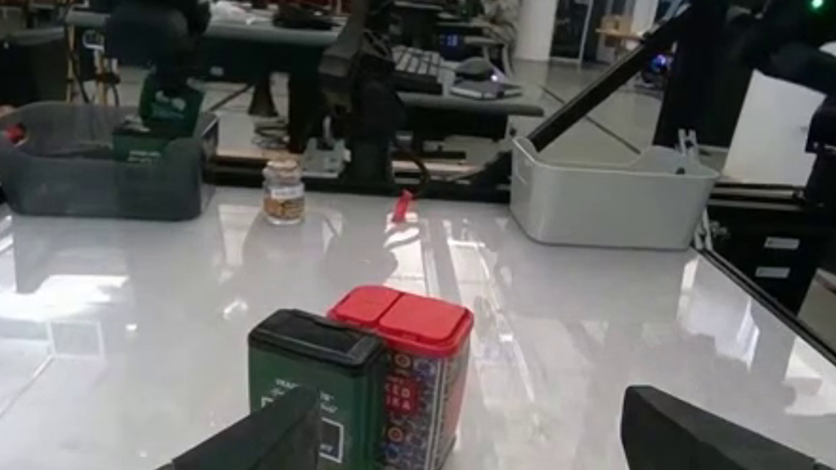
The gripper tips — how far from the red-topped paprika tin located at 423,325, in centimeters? 18.0
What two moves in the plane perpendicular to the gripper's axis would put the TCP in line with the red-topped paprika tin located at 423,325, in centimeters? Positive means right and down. -0.8, 5.3
